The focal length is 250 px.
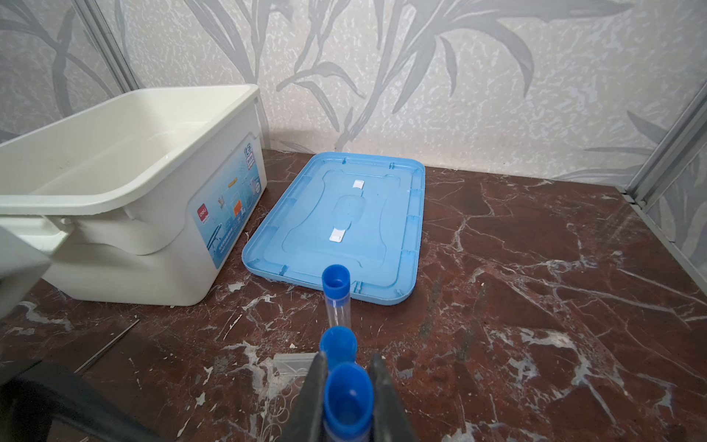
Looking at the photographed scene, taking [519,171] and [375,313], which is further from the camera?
[519,171]

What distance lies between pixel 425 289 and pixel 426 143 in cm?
35.1

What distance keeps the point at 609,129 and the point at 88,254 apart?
779 mm

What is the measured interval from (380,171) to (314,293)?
29.3cm

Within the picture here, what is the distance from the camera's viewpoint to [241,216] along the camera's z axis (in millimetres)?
397

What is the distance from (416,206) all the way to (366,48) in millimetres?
311

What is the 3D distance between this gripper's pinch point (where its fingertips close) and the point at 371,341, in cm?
19.7

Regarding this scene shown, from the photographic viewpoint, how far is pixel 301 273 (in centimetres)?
33.7

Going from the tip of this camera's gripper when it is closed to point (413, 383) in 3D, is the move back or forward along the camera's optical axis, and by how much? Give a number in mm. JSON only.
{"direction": "forward", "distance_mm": 149}

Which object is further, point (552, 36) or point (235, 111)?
point (552, 36)

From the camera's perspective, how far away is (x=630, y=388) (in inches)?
9.16

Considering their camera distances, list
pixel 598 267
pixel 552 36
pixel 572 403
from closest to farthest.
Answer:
1. pixel 572 403
2. pixel 598 267
3. pixel 552 36

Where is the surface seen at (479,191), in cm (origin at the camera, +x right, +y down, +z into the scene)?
(25.3, -5.5, 46.5)

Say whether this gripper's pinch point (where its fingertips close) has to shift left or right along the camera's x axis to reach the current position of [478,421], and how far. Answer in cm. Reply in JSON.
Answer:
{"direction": "right", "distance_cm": 12.1}

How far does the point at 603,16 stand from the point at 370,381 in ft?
1.925

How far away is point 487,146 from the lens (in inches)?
20.61

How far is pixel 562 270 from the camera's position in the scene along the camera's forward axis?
331mm

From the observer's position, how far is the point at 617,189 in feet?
1.474

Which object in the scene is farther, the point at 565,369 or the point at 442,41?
the point at 442,41

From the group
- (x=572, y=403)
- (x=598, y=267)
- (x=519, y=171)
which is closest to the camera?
(x=572, y=403)

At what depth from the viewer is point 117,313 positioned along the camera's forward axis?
1.040 feet

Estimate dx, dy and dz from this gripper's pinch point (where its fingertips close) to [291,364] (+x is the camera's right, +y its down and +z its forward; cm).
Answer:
(-5.4, 8.8, 16.6)

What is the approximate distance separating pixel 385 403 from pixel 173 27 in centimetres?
80.3

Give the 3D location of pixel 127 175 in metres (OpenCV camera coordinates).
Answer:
(-0.356, -0.073, 0.409)

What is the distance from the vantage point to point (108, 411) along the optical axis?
0.415 ft

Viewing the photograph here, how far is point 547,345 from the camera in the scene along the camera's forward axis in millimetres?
263

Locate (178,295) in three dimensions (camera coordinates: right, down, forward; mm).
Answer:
(-197, 81, 296)
